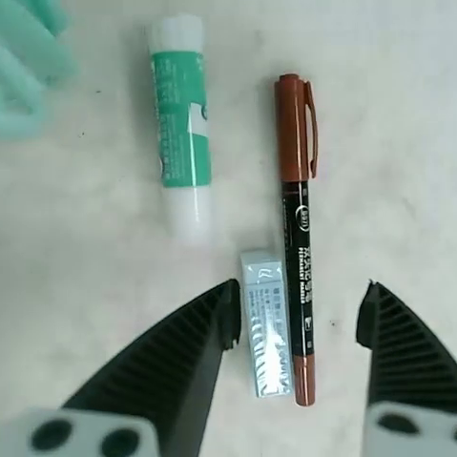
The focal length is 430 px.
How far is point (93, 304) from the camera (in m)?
0.184
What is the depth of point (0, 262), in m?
0.178
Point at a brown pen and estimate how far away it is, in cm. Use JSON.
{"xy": [298, 228], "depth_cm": 17.8}
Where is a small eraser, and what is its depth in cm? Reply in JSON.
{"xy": [263, 327], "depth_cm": 17.7}
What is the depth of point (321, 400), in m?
0.202
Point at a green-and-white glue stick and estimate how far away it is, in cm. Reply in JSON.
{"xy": [178, 142], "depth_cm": 16.0}
